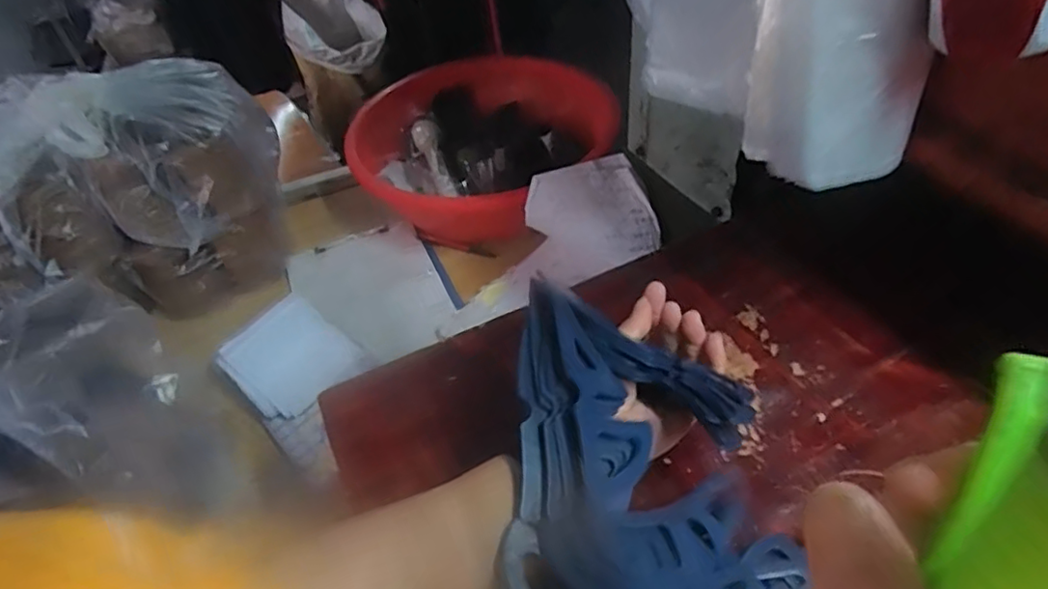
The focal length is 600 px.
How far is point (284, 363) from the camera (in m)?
0.716
